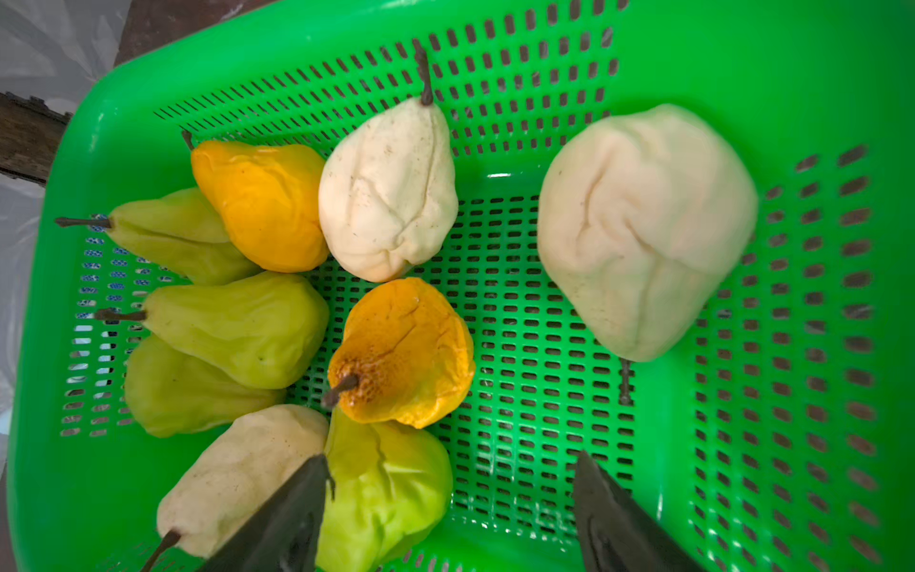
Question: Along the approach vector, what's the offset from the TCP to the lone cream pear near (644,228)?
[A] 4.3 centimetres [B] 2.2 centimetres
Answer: [A]

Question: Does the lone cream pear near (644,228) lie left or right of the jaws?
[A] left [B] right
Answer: [B]

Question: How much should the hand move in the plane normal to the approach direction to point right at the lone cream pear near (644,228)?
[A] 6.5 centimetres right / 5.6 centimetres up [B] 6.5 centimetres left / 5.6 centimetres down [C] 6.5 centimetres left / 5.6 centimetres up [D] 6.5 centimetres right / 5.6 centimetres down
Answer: [A]

